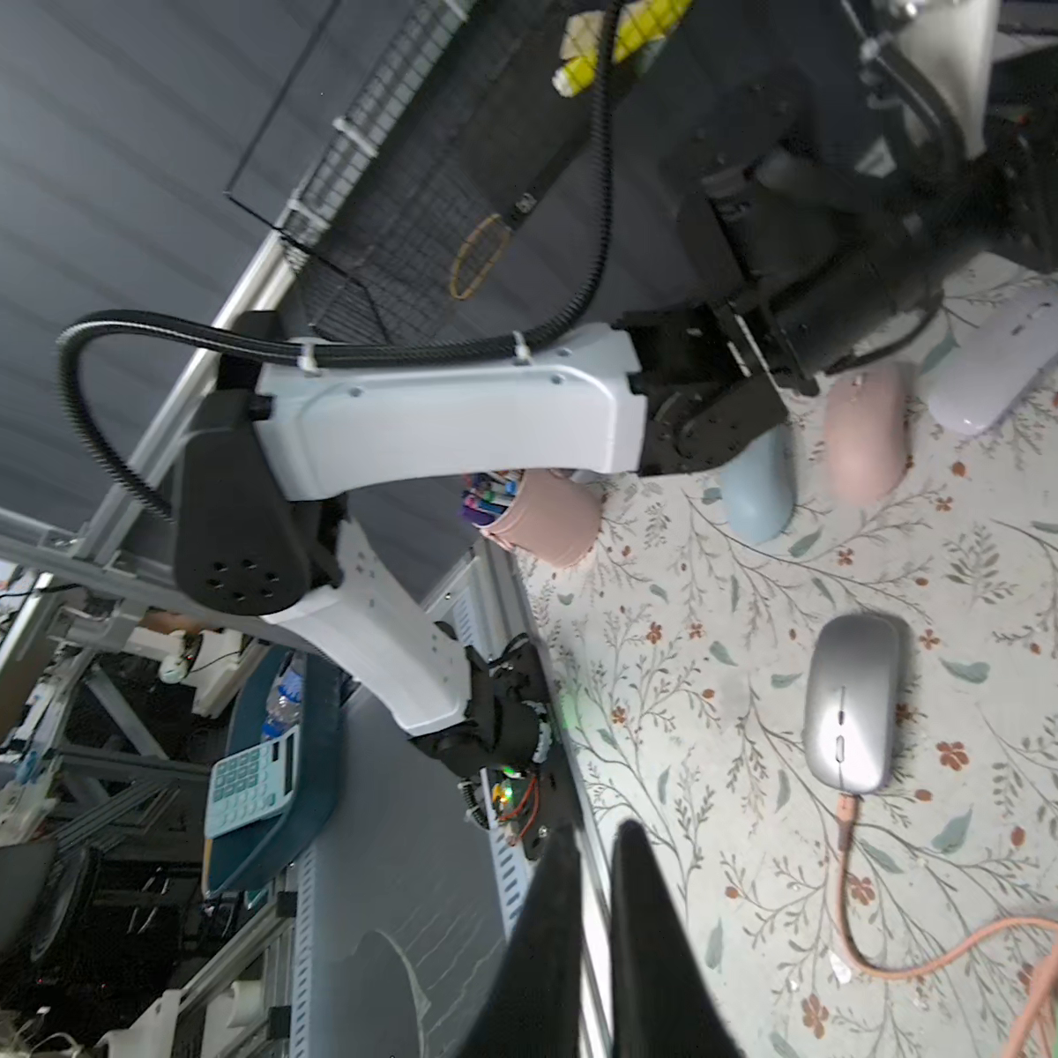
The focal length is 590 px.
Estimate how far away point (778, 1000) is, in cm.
37.5
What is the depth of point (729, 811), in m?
0.444
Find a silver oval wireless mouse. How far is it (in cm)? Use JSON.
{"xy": [849, 685], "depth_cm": 39.5}
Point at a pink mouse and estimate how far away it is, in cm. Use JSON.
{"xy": [867, 398], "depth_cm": 45.9}
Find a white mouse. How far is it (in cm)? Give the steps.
Position in the image: (1013, 350)
Opposite edges: (980, 326), (1037, 382)
Size in pixels = √((1037 - 980)² + (382 - 326)²) = 80 px
True size ≈ 5.7 cm
Depth = focal length × true size / size in pixels = 590 × 5.7 / 80 = 42.0 cm
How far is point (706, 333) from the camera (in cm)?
31.0
